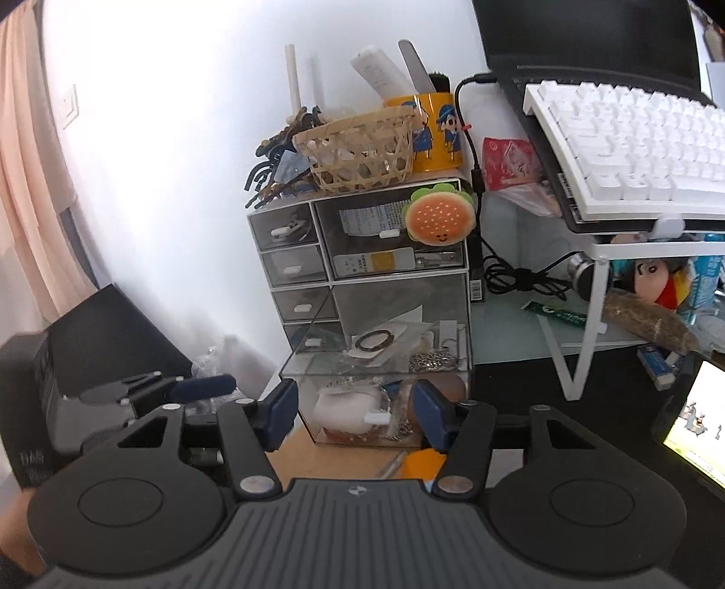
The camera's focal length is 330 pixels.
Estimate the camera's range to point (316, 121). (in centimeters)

About 34.3 cm from the camera.

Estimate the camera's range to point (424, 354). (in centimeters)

About 32.1 cm from the camera.

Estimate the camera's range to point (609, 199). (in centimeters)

About 16.3 cm from the camera.

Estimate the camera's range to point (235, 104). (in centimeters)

About 42.7 cm from the camera.

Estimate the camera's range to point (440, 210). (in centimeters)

About 27.5 cm from the camera.

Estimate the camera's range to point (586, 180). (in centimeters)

About 17.1 cm from the camera.

